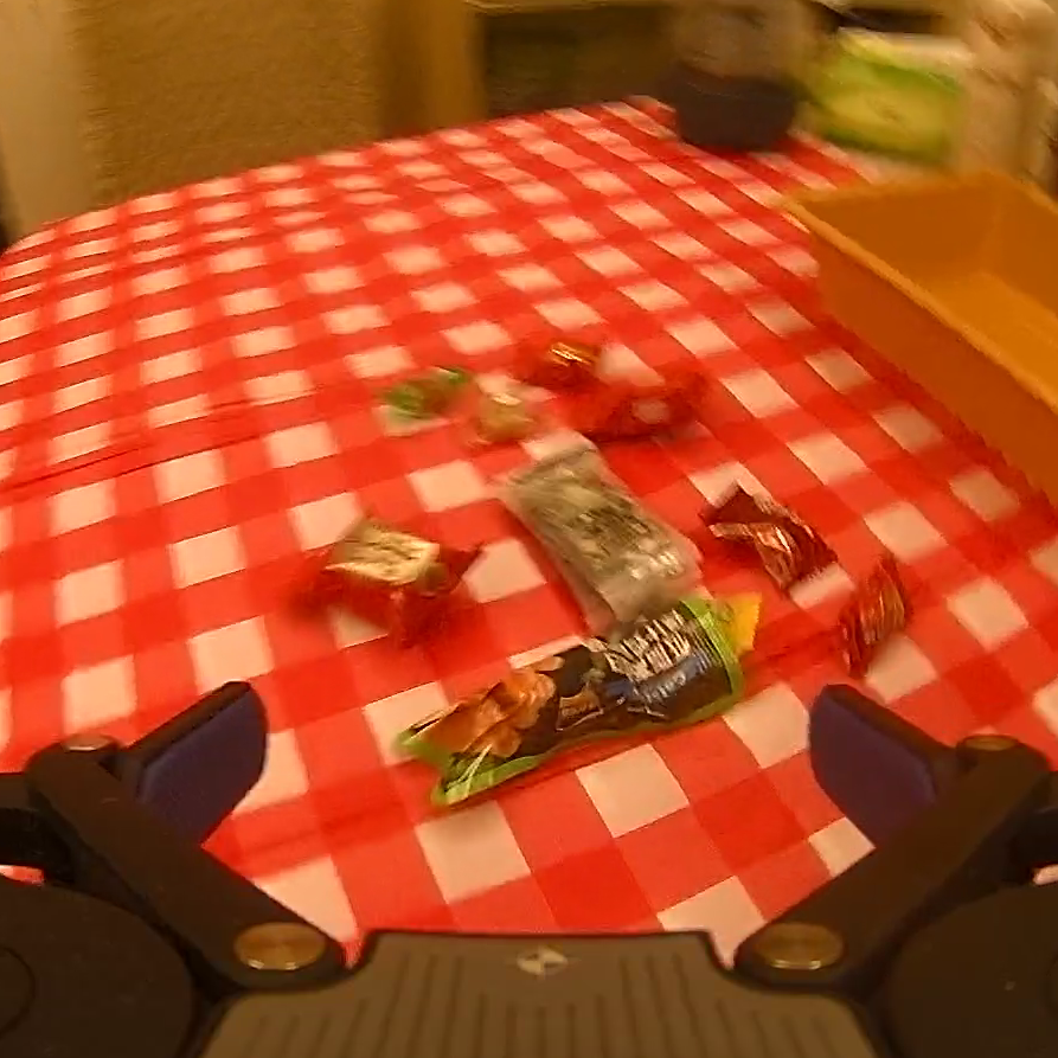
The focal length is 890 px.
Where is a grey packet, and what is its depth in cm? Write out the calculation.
Position in the image: (600, 530)
Endpoints: (552, 568), (644, 504)
Size in pixels = sqrt((644 - 552)^2 + (568 - 504)^2) = 112 px
Physical size: about 4.3 cm
Distance = focal length * physical size / size in pixels = 890 * 4.3 / 112 = 34.2 cm
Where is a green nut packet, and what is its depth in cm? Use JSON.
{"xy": [582, 696], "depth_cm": 27.6}
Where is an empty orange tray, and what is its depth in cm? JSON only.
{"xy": [1056, 328], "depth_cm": 49.2}
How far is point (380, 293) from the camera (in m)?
0.519
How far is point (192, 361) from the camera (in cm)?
46.8
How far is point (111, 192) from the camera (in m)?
1.129
